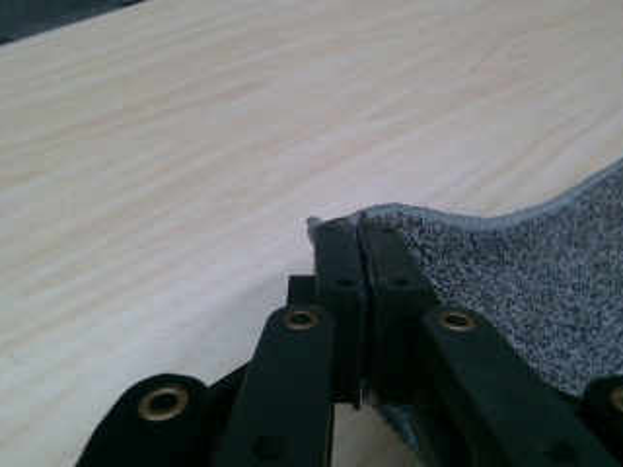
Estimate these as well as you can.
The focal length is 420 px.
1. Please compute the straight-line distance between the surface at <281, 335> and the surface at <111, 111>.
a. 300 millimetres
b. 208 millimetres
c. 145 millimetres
b
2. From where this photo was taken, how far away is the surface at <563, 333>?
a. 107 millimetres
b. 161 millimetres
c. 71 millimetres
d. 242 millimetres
b
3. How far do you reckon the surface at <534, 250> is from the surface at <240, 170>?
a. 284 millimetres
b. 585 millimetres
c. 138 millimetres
c
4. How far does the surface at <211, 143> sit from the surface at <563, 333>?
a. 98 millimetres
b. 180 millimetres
b
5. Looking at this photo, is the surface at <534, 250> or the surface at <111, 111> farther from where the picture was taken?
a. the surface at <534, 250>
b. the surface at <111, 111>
b
